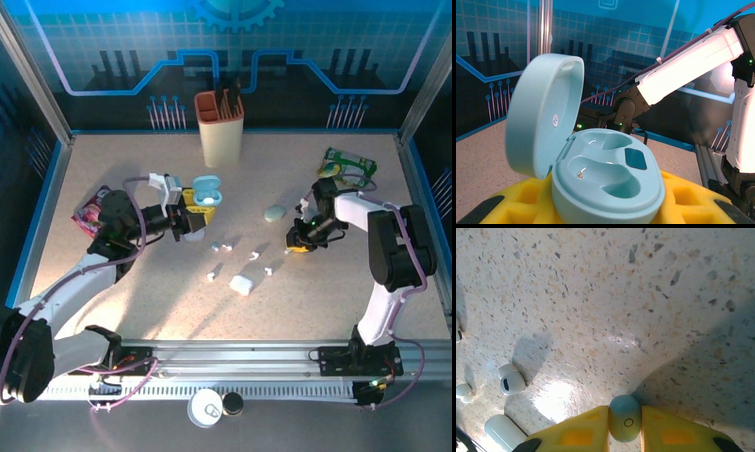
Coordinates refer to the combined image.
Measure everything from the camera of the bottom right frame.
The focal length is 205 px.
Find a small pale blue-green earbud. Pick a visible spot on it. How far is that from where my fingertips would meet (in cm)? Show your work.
Where the fingertips would meet: at (625, 416), depth: about 9.3 cm
Small pale blue-green earbud: at (625, 414), depth: about 8.6 cm
Forward = object depth - fingertip depth = 8.6 - 9.3 = -0.7 cm
Right of the fingertips: about 0.0 cm
Down from the fingertips: about -0.4 cm
Distance = sqrt(forward^2 + right^2 + down^2) = sqrt((-0.7)^2 + 0.0^2 + (-0.4)^2) = 0.8 cm
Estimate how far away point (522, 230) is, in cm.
8.8
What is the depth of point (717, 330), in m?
0.06
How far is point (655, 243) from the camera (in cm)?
6.1
